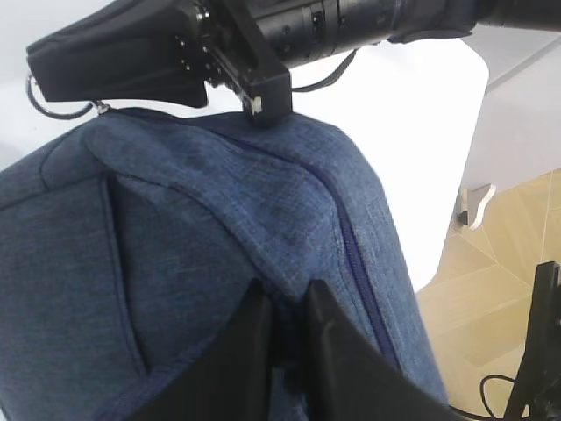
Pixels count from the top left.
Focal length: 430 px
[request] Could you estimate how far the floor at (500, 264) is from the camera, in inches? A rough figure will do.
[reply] Approx. 69 in
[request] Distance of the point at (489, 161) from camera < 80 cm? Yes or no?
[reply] No
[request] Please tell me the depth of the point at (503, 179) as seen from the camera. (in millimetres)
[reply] Approx. 1480 mm
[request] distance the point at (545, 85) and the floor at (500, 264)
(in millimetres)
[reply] Approx. 929 mm
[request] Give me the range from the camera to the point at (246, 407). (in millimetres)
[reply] Approx. 63 mm
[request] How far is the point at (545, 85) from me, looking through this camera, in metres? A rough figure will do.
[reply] Approx. 1.02 m
